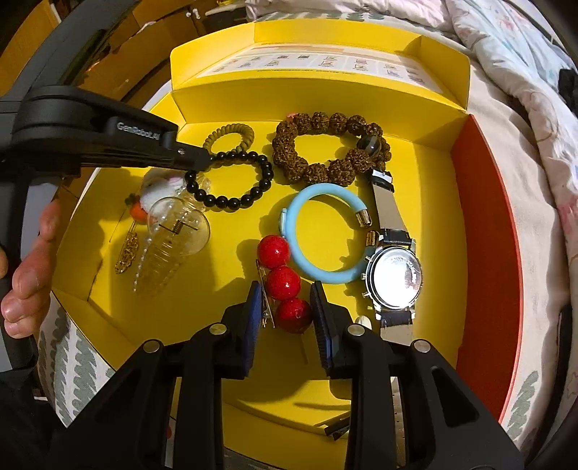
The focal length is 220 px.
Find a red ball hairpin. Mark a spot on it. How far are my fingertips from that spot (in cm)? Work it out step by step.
Where the fingertips would meet: at (287, 293), depth: about 12.9 cm
Red ball hairpin: at (284, 280), depth: about 11.0 cm
Ahead = object depth - fingertip depth = 11.0 - 12.9 = -1.9 cm
Right of the fingertips: about -0.2 cm
Down from the fingertips: about -1.2 cm
Total distance = sqrt(ahead^2 + right^2 + down^2) = sqrt((-1.9)^2 + (-0.2)^2 + (-1.2)^2) = 2.3 cm
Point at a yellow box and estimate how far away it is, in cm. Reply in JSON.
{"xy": [426, 202], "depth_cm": 14.6}
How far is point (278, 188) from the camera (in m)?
0.168
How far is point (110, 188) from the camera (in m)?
0.170
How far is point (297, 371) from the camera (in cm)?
10.8
